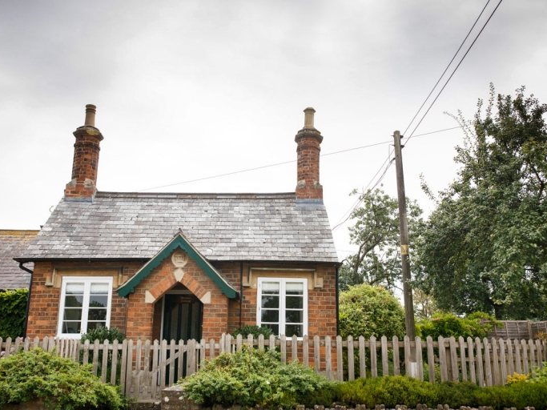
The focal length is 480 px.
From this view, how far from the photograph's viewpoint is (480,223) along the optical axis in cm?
1511

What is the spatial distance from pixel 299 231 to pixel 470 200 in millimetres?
5651

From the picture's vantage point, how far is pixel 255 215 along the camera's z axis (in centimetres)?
1537

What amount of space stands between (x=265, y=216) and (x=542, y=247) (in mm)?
8108

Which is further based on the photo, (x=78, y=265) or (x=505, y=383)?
(x=78, y=265)

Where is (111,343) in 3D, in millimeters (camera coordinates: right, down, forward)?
(-4089, 3493, 12012)

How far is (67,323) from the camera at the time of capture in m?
13.2

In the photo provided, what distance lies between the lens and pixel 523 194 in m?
14.2

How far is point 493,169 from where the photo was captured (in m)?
15.3

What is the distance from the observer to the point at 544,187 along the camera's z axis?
1423 cm

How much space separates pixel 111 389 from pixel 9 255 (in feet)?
36.6

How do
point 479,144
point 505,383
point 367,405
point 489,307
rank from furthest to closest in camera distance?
point 489,307 > point 479,144 > point 505,383 > point 367,405

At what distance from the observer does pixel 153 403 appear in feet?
33.8

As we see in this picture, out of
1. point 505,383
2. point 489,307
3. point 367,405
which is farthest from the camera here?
point 489,307

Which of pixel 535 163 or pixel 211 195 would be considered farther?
pixel 211 195

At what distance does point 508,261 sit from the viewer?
13334mm

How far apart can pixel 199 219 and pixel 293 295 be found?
4.09 metres

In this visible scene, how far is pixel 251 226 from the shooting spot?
14.8 m

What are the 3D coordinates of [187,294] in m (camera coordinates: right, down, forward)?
(-2.47, 2.58, 13.70)

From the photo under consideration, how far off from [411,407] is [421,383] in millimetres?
656

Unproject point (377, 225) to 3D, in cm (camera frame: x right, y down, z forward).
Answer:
(731, 144, 3341)

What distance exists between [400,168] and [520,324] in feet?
51.5

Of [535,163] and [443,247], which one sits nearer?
[535,163]
